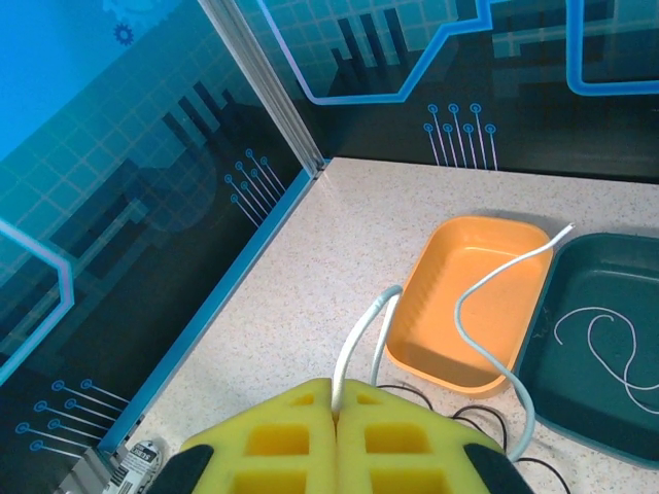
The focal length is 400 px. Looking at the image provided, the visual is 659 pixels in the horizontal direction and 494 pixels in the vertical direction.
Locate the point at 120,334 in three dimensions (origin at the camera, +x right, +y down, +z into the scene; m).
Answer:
(-0.371, 0.148, 0.708)

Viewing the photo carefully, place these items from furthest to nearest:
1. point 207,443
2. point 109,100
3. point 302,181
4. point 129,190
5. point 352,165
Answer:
1. point 302,181
2. point 352,165
3. point 129,190
4. point 109,100
5. point 207,443

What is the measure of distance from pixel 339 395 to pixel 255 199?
32.74 inches

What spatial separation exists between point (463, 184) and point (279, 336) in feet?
1.36

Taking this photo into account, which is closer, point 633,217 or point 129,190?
point 633,217

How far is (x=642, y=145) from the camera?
1.754 feet

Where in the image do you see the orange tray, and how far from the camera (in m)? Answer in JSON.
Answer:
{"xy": [448, 310], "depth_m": 0.574}

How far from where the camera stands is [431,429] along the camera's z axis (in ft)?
0.22

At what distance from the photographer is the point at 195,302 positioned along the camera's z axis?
815mm

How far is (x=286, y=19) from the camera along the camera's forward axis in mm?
686

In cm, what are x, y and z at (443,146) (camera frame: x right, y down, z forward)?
(20.3, -18.9, 72.7)

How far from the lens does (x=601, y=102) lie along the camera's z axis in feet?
1.70

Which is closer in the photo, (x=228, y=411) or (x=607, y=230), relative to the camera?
(x=607, y=230)

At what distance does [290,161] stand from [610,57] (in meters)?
0.63

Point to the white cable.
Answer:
[352,341]

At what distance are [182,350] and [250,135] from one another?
1.479 ft

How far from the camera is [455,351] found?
21.02 inches

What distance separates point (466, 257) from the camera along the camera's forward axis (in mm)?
610

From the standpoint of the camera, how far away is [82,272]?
0.64 meters
